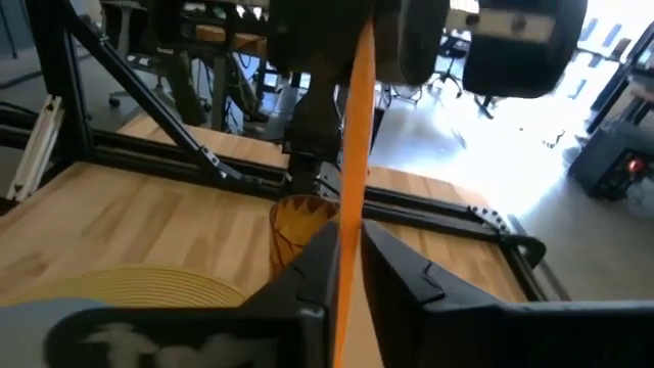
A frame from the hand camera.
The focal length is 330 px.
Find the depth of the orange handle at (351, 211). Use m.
0.109 m

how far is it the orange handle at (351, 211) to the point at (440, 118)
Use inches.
152.2 in

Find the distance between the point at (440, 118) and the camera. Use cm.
368.8 cm

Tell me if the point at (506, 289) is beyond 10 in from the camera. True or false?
True

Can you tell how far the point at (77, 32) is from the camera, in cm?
41.6 cm

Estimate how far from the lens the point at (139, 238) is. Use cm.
42.7 cm

